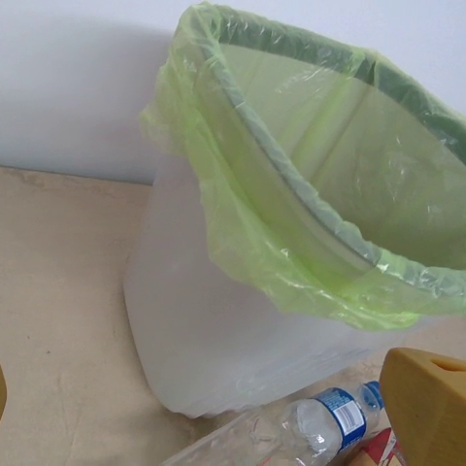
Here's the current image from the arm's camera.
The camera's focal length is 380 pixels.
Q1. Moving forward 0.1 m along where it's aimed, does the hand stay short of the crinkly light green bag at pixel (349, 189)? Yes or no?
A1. yes

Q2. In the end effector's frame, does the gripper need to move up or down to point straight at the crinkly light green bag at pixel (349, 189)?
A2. down

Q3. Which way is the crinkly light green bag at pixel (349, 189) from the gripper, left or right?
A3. right

